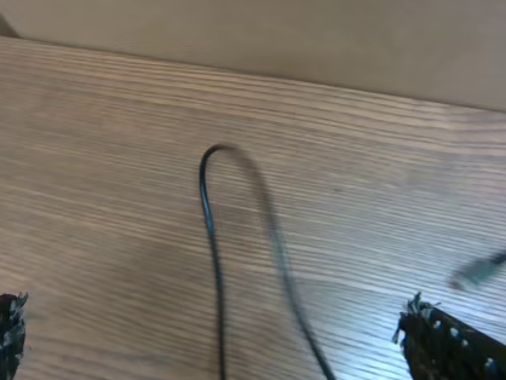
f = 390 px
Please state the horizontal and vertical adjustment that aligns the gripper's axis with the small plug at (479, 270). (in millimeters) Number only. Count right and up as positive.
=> [+187, -108]
